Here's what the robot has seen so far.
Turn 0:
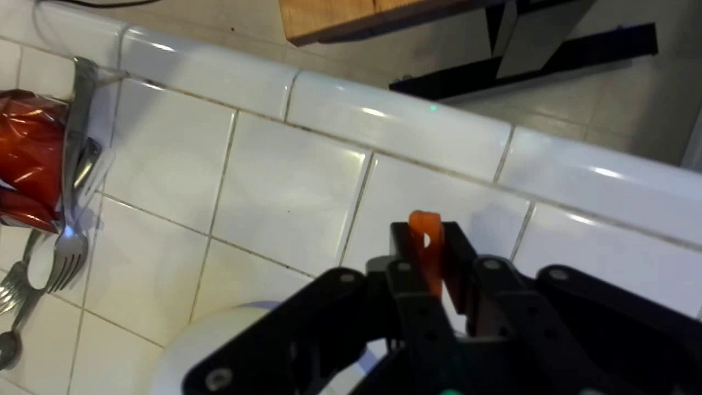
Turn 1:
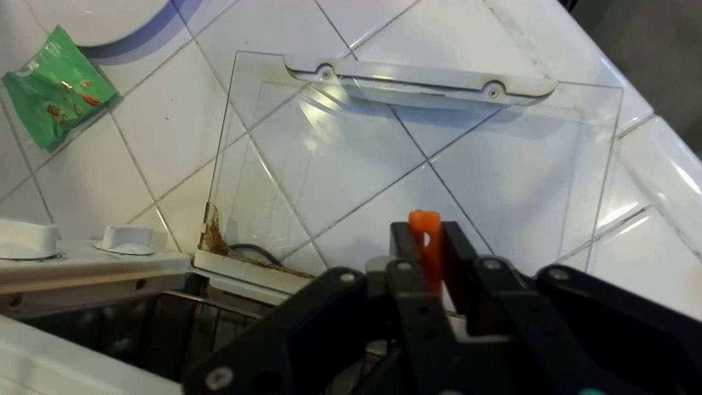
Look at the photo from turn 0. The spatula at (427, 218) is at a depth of 16.4 cm.
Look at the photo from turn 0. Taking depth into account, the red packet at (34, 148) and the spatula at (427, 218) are 34.4 cm apart.
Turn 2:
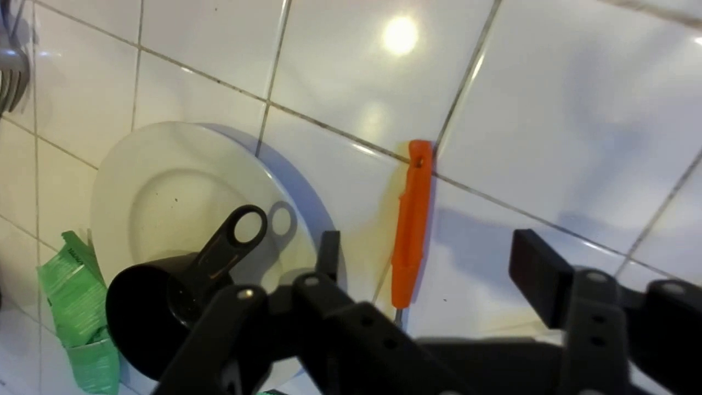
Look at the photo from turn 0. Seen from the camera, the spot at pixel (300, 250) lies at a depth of 31.1 cm.
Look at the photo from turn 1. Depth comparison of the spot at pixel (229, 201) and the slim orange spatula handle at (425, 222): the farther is the spot at pixel (229, 201).
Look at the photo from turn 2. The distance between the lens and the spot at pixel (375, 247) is 25.8 cm.
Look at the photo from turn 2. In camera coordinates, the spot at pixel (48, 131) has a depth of 35.7 cm.
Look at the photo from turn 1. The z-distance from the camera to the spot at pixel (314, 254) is 32.6 cm.
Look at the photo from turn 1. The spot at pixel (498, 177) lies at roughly 29.6 cm from the camera.
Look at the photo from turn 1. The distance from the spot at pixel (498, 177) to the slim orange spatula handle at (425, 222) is 15.4 cm.
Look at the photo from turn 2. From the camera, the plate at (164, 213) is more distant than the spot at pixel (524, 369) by 21.9 cm.
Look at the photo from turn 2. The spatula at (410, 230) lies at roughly 23.4 cm from the camera.
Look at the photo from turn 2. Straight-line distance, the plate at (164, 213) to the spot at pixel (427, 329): 21.0 cm.
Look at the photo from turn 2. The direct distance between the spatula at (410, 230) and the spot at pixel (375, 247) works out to 3.4 cm.
